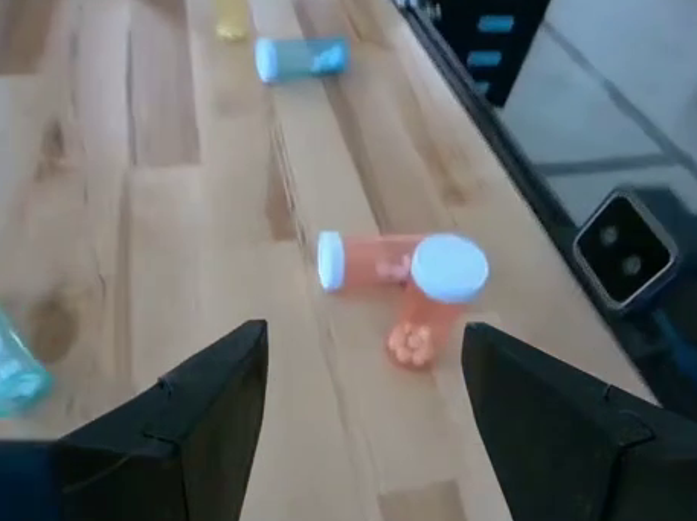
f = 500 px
Query: With x set to the yellow bottle at x=237, y=25's center column, would img[:, x:] contain the pink medicine bottle at x=359, y=261's center?
Result: yes
Query: Pulled directly away from the camera, would the yellow bottle at x=237, y=25 lead the way ahead of the pink medicine bottle at x=359, y=261?
Result: yes
Query: After a quarter turn clockwise of the image, which of the pink medicine bottle at x=359, y=261 or the yellow bottle at x=237, y=25 lies closer to the right edge?
Result: the yellow bottle
Query: Splitting the image with a vertical line between the pink medicine bottle at x=359, y=261 and the yellow bottle at x=237, y=25, is the pink medicine bottle at x=359, y=261 in the left or right part?
Result: right
